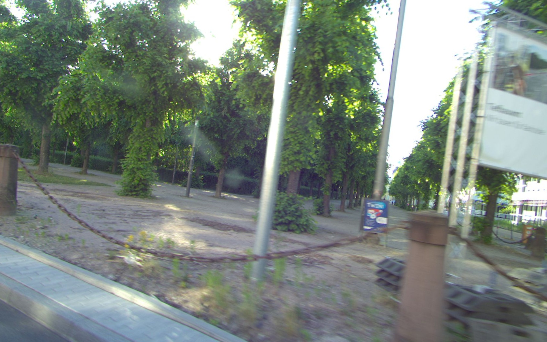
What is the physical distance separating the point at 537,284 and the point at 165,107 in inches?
510

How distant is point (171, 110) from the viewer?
13.5m

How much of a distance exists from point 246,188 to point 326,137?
17.2 meters

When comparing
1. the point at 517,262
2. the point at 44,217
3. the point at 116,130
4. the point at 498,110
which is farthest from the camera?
the point at 116,130

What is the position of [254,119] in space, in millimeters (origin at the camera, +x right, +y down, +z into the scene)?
(-1143, -2955, 19442)

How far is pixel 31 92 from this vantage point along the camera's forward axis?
47.5ft

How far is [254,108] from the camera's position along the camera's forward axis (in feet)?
39.2

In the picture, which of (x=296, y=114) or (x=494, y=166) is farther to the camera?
(x=296, y=114)

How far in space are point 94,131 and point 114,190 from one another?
11.8m

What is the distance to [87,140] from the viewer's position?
25007 millimetres

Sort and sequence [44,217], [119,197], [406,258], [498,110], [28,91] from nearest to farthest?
[498,110]
[44,217]
[406,258]
[119,197]
[28,91]

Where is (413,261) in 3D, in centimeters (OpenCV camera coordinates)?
(330, 205, 756)

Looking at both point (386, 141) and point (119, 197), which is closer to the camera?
point (386, 141)

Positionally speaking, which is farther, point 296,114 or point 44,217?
point 296,114

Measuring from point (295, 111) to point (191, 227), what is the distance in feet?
15.8

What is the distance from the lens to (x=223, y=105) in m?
18.3

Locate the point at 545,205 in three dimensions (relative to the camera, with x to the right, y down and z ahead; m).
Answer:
(30.45, 3.74, 36.09)

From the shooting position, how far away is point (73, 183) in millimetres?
15362

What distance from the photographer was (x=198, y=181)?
94.6 feet

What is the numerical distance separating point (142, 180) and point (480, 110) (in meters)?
12.1

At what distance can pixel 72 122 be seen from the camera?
1606 cm

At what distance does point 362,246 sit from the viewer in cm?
854

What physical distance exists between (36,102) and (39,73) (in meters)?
1.37
